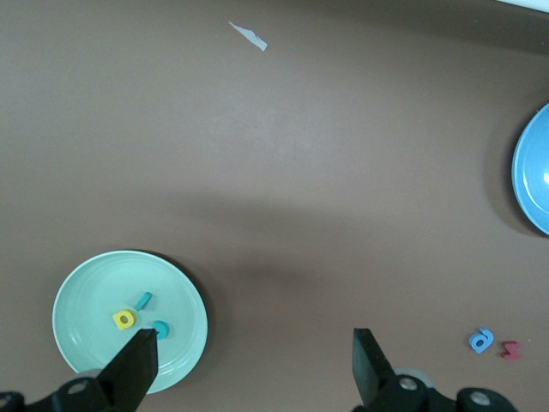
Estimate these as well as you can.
> How distant is the spot at <455, 33> from the spot at <278, 131>? [centimetres]
Straight line: 25.3cm.
> The green plate at <87, 283> and the spot at <243, 254>: distance? [centimetres]
20.8cm or so.
> If you stretched a string from the spot at <491, 263> straight to the spot at <228, 106>, how long would it be? [centimetres]
Around 41.0cm.
> Guess how far the green plate at <87, 283> is from the lens. [centimetres]
The camera is 43.3cm from the green plate at <87, 283>.
> What's the camera depth reading for the spot at <243, 254>? [centimetres]
Its depth is about 44.4cm.
